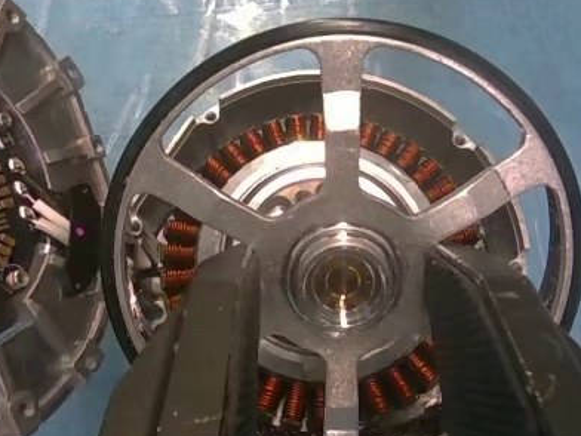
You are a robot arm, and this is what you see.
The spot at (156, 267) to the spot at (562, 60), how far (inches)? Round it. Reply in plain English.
The straight-line distance between the spot at (156, 267) and the spot at (562, 60) is 6 in.
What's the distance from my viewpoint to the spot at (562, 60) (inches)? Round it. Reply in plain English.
Along the camera's viewing axis, the spot at (562, 60) is 8 in out.
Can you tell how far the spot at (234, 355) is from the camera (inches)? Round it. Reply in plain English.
The depth of the spot at (234, 355) is 3 in.
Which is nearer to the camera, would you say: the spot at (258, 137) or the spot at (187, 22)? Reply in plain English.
Of the spot at (258, 137) and the spot at (187, 22), the lower depth value goes to the spot at (258, 137).
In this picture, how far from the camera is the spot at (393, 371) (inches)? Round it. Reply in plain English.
The spot at (393, 371) sits 5 in from the camera.
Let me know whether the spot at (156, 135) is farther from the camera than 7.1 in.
No
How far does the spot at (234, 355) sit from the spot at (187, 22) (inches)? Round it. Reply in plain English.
Going straight from the spot at (187, 22) to the spot at (234, 355) covers 6 in.
